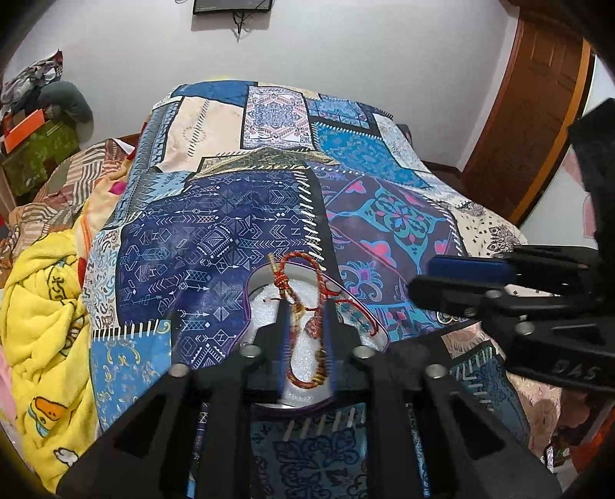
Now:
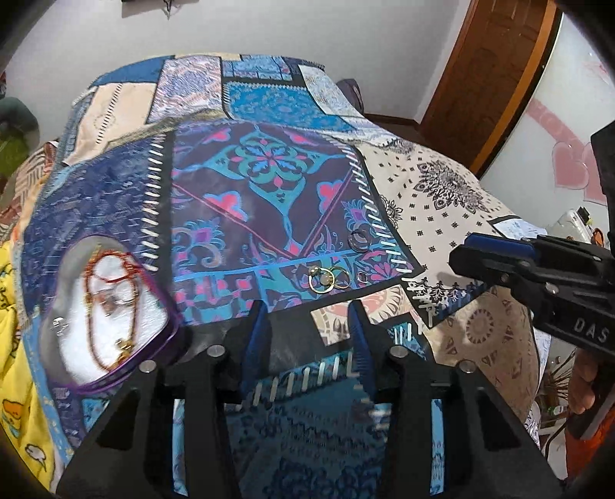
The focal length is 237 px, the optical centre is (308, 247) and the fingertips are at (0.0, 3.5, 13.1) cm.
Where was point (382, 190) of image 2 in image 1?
[469, 249]
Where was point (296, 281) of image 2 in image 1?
[428, 315]
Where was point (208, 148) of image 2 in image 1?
[352, 197]
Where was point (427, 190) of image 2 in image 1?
[497, 250]
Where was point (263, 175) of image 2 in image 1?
[402, 231]
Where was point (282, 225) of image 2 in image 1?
[416, 272]
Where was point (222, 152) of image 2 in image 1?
[366, 204]
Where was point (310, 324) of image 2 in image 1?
[442, 344]
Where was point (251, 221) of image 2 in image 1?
[398, 267]
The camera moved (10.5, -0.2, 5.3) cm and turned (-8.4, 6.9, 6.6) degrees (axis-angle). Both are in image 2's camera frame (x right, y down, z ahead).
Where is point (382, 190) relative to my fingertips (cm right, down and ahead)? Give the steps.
Match in image 1: (469, 249)
Lens distortion: too large to triangulate
Depth ≈ 23.6 cm
Right of the camera ≈ 7.8 cm
Down from the camera ≈ -6.0 cm
Offset = (right, down, depth) − fingertips = (7.8, -6.0, 23.6) − (0.0, 3.5, 13.1) = (7.8, -9.5, 10.5) cm
Between the fingers? no
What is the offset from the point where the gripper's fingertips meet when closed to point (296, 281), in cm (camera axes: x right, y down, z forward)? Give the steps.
Match in image 1: (428, 315)
Lens distortion: too large to triangulate
Depth ≈ 16.7 cm
Right of the camera = (x − centre x) × depth / focal length = (296 − 308) × 16.7 / 237 = -0.8 cm
Down from the camera = (y − centre y) × depth / focal length = (281 − 247) × 16.7 / 237 = 2.4 cm
Offset = (right, down, depth) − fingertips = (-0.8, 2.4, 16.7) − (0.0, 3.5, 13.1) = (-0.8, -1.1, 3.6) cm
Between the fingers? no
